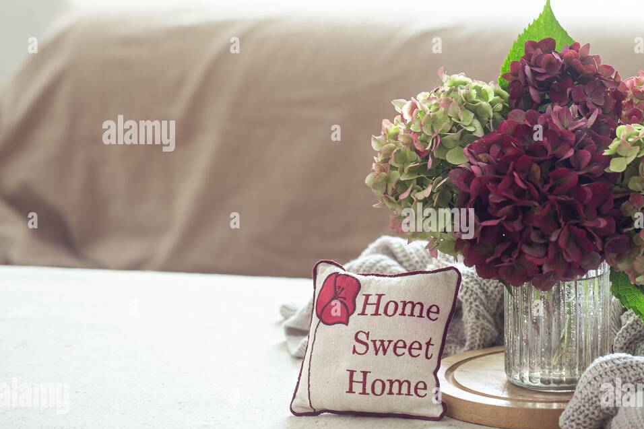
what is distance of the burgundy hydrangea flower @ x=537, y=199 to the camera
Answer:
4.7 feet
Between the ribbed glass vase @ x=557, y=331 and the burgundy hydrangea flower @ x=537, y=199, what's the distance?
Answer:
0.6 feet
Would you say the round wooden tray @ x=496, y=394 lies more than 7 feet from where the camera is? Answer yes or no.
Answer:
no
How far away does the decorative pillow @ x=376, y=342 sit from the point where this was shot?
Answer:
5.2 feet
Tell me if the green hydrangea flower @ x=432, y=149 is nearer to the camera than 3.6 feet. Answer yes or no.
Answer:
no
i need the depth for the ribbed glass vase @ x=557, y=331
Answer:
5.1 feet
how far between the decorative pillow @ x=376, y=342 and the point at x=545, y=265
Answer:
0.8 feet
